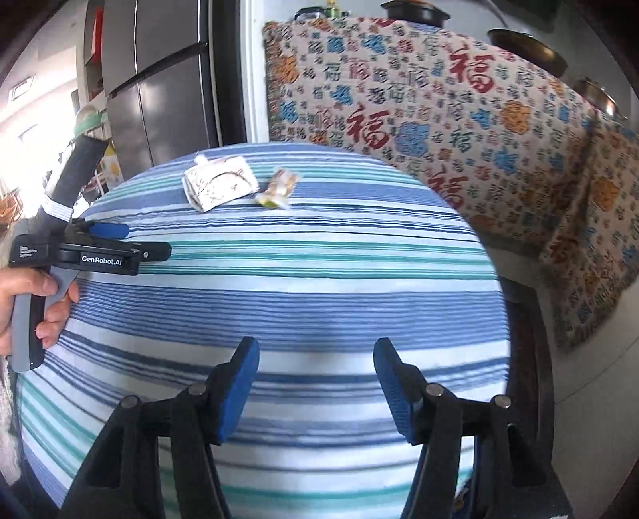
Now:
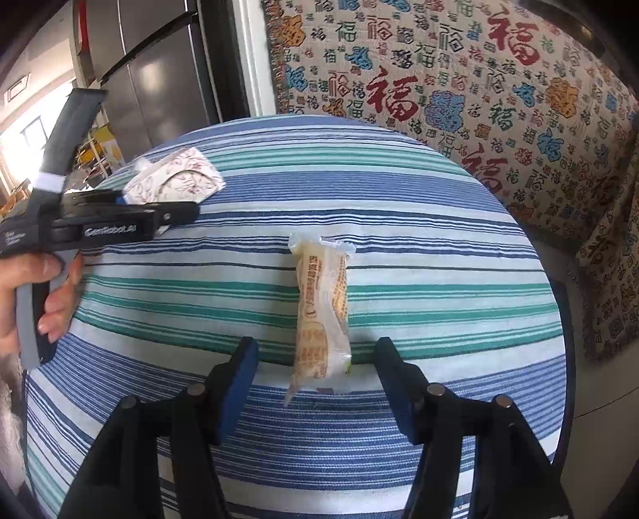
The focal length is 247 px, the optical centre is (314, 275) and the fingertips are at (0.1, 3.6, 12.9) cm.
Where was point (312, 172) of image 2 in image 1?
[302, 184]
